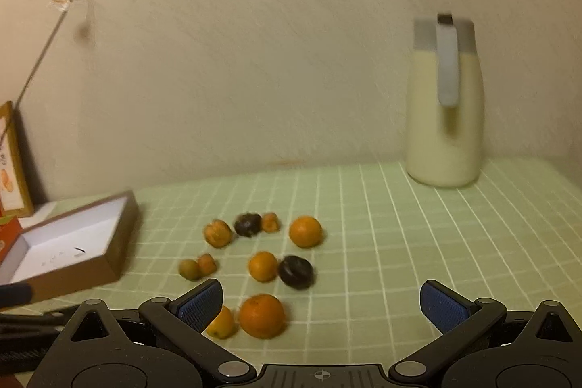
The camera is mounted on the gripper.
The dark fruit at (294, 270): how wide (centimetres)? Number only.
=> 3.9
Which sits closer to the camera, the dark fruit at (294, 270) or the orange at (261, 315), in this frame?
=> orange
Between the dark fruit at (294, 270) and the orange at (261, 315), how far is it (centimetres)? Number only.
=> 6.7
